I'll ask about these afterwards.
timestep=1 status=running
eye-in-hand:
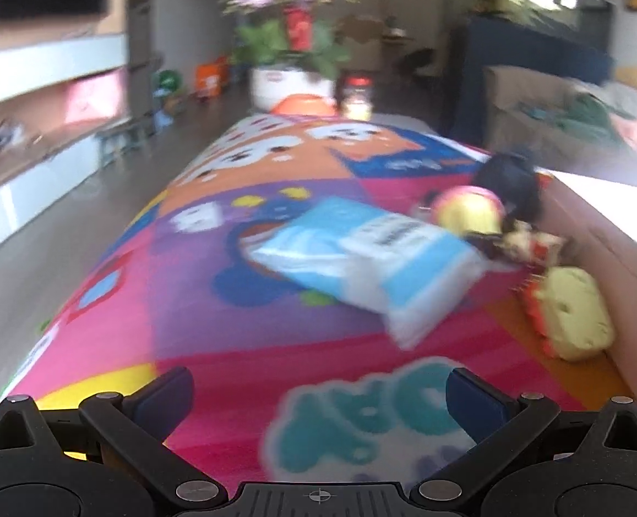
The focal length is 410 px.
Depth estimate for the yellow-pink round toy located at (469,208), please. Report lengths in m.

0.28

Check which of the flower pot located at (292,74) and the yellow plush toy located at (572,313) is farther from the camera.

flower pot

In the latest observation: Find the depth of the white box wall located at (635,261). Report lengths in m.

0.19

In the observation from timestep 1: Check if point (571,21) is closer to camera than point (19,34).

no

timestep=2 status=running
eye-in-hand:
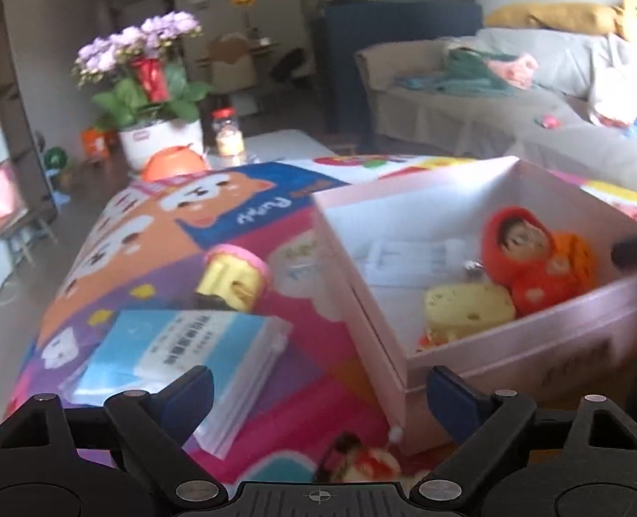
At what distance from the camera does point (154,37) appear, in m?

0.98

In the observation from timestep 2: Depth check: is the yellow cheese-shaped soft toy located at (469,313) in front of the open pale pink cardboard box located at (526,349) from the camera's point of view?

no

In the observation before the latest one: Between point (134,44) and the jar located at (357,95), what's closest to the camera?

jar located at (357,95)

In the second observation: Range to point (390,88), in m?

1.79

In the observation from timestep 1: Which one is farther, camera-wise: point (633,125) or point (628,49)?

point (628,49)

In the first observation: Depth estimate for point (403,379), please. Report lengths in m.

0.20

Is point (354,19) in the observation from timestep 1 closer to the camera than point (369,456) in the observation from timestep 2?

no

